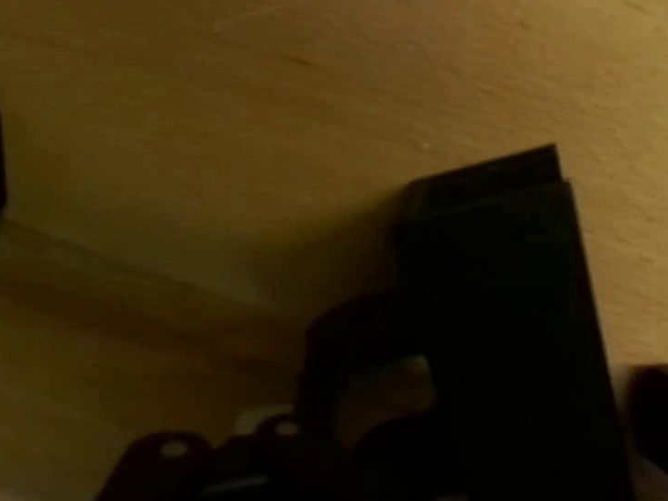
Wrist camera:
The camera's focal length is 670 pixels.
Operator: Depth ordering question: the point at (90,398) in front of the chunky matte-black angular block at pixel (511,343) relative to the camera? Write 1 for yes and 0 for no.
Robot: 0
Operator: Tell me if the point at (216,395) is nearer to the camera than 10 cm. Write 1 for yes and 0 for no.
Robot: 0
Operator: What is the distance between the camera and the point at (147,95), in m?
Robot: about 0.153 m
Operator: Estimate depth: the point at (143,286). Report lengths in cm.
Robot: about 16.9 cm
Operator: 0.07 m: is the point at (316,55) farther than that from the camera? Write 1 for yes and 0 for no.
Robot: 1
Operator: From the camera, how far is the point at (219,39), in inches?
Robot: about 5.7 in
